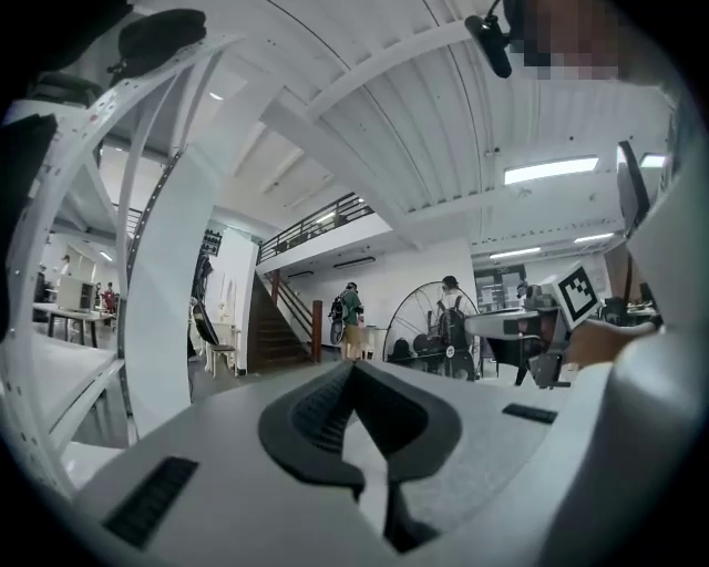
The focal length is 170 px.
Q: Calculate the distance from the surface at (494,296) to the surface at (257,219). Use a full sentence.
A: The surface at (494,296) and the surface at (257,219) sit about 8.81m from each other.
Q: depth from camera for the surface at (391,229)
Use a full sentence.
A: The z-distance from the camera to the surface at (391,229) is 2.63m.
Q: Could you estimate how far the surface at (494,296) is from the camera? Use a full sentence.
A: The camera sees the surface at (494,296) at a depth of 4.21m.
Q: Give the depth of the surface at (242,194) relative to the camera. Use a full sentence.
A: The camera is separated from the surface at (242,194) by 5.27m.
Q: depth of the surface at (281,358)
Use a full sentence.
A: The distance between the camera and the surface at (281,358) comes out to 2.80m.
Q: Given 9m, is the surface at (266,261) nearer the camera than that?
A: yep
